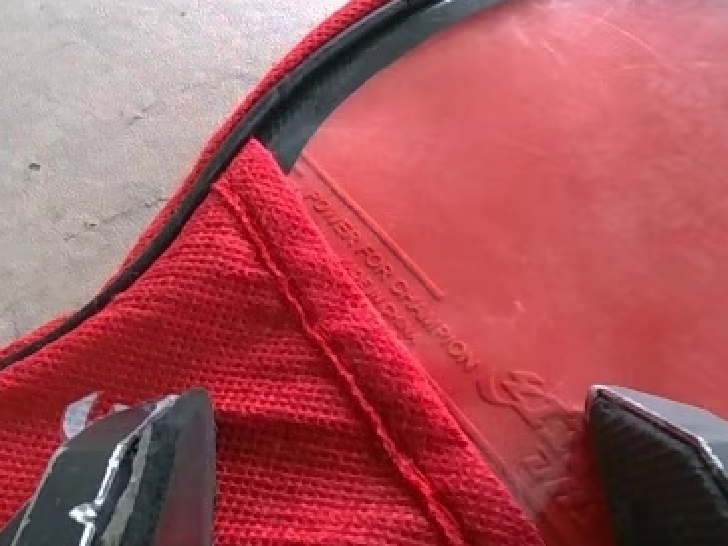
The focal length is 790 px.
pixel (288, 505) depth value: 3.8in.
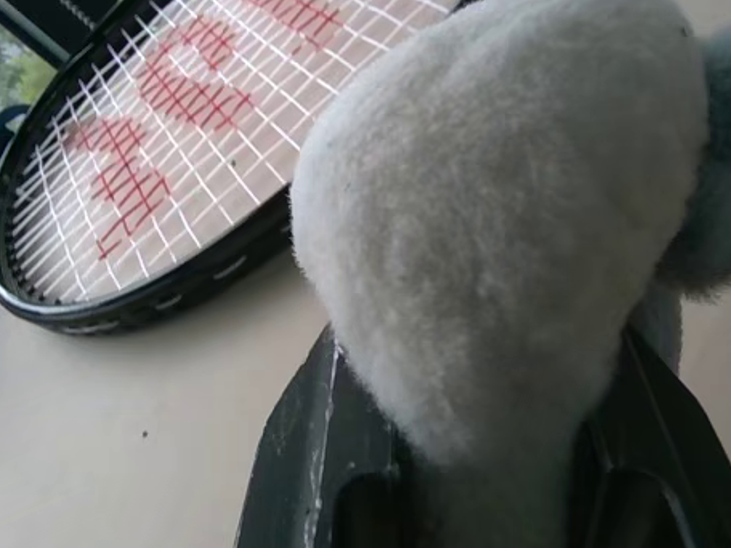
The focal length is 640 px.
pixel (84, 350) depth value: 10.8in.
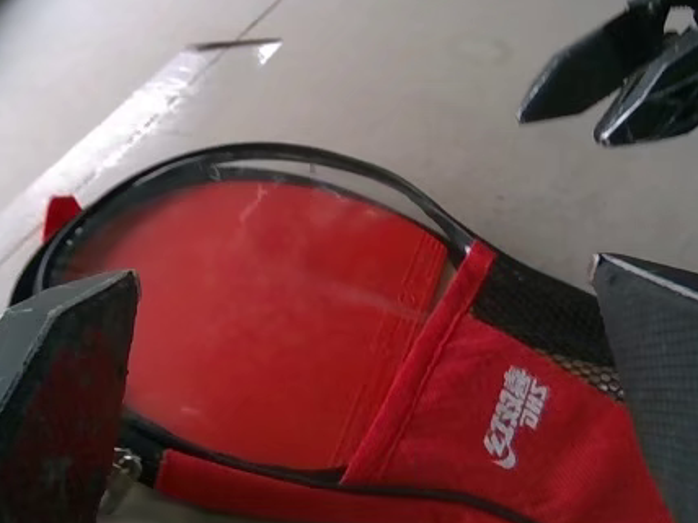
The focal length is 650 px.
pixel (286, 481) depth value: 7.7in.
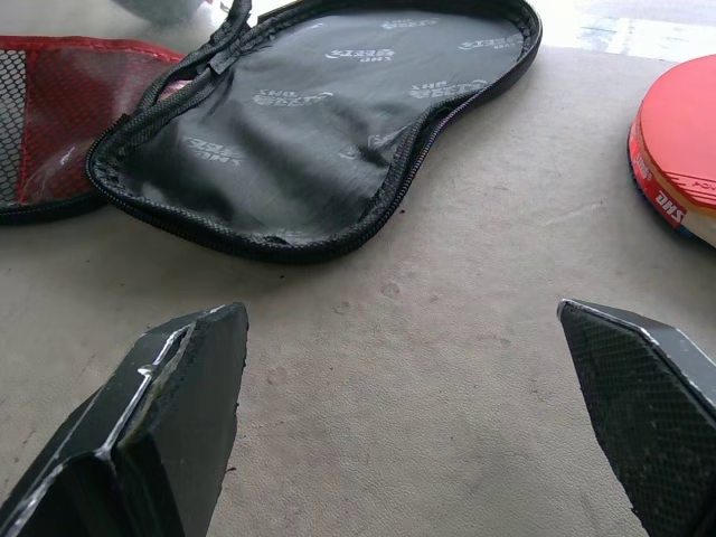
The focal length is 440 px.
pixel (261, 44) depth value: 9.9in.
